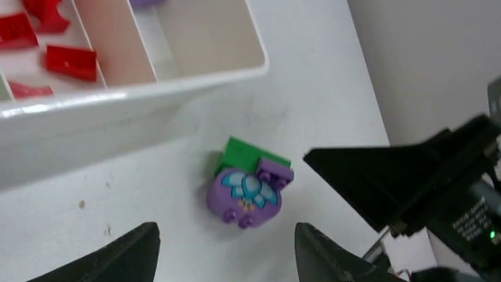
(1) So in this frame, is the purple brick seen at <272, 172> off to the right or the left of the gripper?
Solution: right
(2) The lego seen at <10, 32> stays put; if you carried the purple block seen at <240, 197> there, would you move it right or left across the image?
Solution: left
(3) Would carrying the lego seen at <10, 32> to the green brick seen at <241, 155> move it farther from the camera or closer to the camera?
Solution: farther
